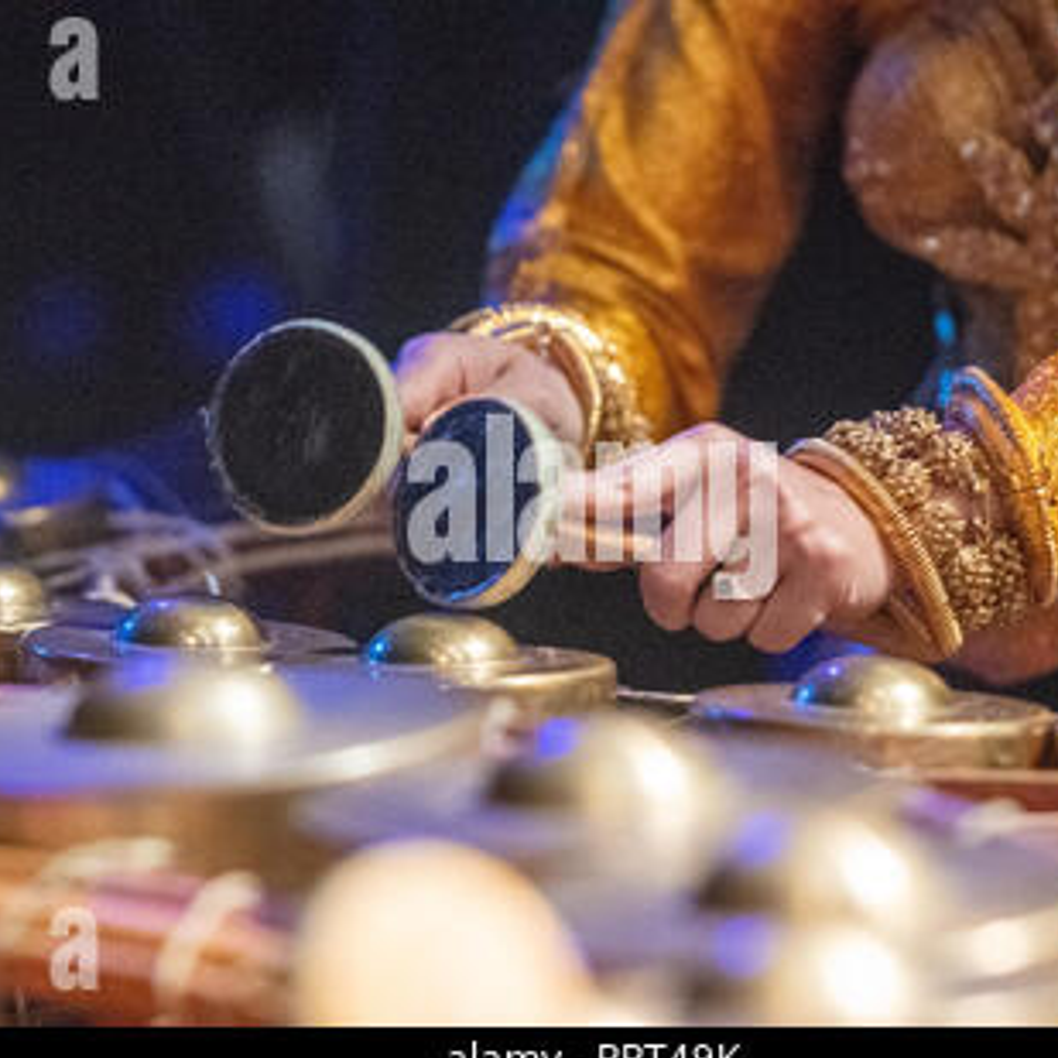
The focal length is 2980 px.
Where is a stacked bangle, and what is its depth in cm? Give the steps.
Location: (950, 511)
Edge pixels: (895, 412), (1011, 618)
Apparent size = √((1011 − 895)² + (618 − 412)²) = 236 px
Actual size ≈ 8.4 cm
Depth = focal length × actual size / apparent size = 2980 × 8.4 / 236 = 106.1 cm
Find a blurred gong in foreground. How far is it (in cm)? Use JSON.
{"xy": [169, 754], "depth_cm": 68.3}
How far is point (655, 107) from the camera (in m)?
1.389
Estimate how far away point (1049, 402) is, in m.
1.070
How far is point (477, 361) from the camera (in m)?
1.217
